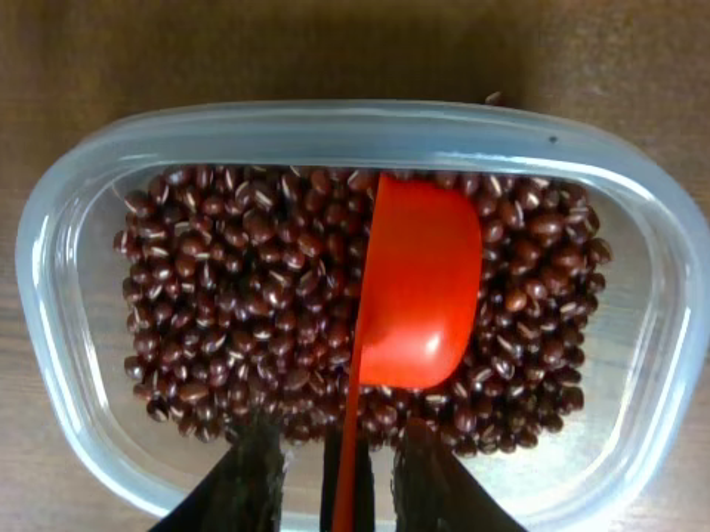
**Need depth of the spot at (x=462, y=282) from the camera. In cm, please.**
approx. 11.5 cm

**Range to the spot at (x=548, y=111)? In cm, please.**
approx. 16.0 cm

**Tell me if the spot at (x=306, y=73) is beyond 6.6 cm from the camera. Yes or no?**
yes

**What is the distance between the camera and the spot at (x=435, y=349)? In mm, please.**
approx. 117 mm

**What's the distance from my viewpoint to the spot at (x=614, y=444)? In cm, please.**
approx. 12.8 cm

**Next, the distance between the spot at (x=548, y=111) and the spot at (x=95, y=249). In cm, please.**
approx. 14.5 cm

